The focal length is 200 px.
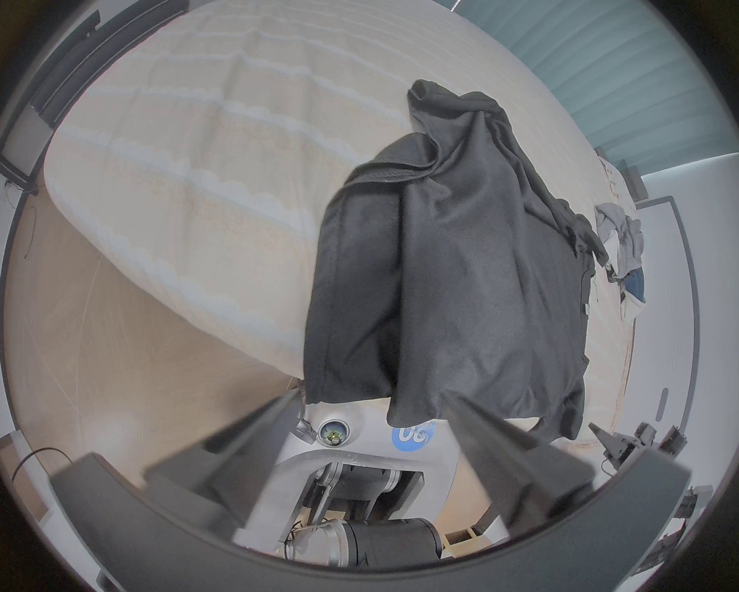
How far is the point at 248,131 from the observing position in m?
0.117

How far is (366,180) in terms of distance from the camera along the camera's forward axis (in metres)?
0.136

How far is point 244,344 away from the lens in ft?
0.424

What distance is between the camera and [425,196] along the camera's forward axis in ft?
0.481

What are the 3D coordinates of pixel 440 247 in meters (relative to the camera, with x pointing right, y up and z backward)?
(0.056, 0.037, -0.148)

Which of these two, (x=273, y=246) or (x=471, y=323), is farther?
(x=471, y=323)

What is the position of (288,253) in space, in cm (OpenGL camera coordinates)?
(-5.3, 2.8, -12.7)

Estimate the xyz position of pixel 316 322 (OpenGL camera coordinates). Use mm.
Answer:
(-34, -18, -126)

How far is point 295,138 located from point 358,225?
0.092 m

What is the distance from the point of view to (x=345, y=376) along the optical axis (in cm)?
13.3

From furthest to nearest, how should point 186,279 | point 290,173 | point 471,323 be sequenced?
point 471,323
point 290,173
point 186,279

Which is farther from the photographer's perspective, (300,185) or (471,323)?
(471,323)

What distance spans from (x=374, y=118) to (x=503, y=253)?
18.0cm

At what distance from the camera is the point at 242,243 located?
0.385 feet

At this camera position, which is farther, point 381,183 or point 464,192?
point 464,192

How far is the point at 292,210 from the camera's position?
12.7cm

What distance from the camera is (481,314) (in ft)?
0.529

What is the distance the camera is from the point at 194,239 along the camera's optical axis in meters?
0.107

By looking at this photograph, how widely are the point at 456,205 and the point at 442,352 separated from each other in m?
0.124

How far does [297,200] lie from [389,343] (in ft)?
0.397

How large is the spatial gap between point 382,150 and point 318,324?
0.488 ft

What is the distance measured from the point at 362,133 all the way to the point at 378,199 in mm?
72

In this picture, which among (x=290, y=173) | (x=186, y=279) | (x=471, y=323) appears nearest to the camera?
(x=186, y=279)
